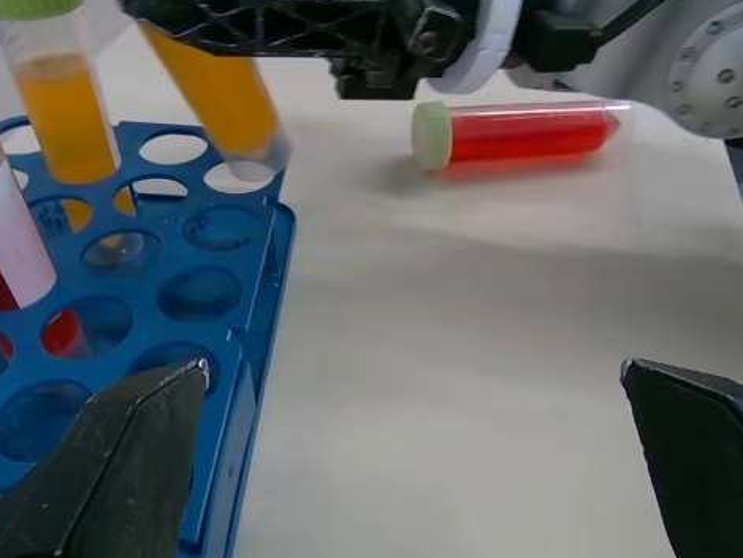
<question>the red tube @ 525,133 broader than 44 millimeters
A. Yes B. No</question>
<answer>B</answer>
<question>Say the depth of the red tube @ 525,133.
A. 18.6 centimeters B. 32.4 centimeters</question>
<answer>B</answer>
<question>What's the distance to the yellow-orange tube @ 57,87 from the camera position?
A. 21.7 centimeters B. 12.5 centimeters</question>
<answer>A</answer>
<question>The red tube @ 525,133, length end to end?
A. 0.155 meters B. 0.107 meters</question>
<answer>B</answer>
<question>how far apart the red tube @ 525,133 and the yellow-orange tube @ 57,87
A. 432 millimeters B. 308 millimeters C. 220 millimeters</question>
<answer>C</answer>
